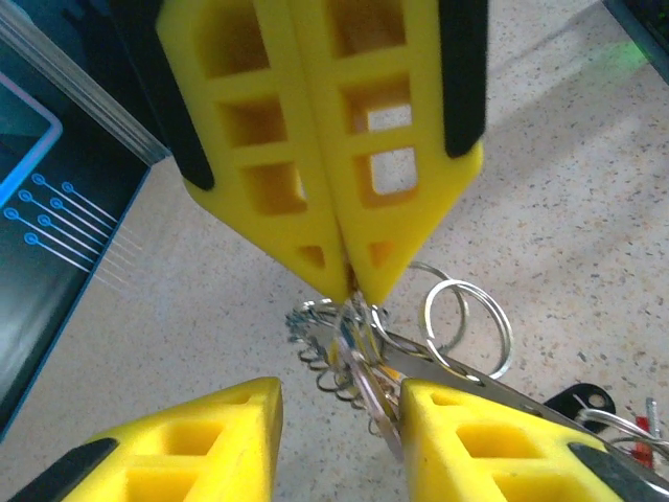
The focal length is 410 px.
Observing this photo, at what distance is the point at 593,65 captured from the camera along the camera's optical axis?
12.49 inches

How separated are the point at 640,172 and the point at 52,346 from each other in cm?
70.1

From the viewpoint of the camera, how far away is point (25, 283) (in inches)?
22.67

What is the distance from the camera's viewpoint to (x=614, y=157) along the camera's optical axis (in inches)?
10.25

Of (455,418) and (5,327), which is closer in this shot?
(455,418)

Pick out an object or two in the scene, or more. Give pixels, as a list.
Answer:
- keyring (500, 313)

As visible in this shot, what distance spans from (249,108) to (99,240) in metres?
0.73

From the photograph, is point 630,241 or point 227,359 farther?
point 227,359

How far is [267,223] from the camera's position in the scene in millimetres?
72

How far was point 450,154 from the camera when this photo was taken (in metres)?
0.06

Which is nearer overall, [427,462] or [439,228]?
[427,462]

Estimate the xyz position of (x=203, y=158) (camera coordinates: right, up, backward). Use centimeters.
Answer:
(-2.2, 1.5, -6.7)

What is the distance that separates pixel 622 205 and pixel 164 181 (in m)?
0.65

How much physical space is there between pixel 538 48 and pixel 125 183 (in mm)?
705

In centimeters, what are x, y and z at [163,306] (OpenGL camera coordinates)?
(-19.1, -6.3, -45.3)

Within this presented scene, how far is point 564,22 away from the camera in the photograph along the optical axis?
0.36m

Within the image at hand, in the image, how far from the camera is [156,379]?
0.38m

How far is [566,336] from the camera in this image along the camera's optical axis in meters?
0.21
